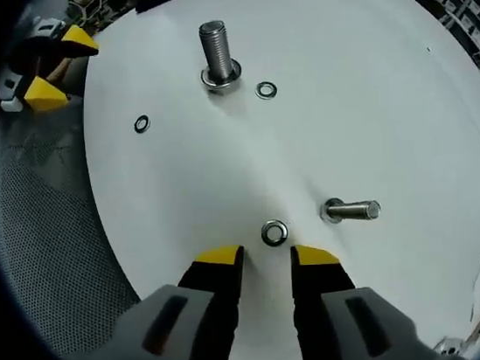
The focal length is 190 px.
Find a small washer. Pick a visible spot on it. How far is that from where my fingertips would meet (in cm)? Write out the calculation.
Where the fingertips would meet: at (273, 242), depth ≈ 12.8 cm
Small washer: at (274, 224), depth ≈ 13.2 cm
Ahead = object depth − fingertip depth = 13.2 − 12.8 = 0.4 cm
Right of the fingertips ≈ 0.1 cm
Down from the fingertips ≈ -1.3 cm
Distance = √(ahead² + right² + down²) = √(0.4² + 0.1² + (-1.3)²) = 1.4 cm
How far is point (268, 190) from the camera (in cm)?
13.8
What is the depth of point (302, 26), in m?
0.189
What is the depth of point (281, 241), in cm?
12.9
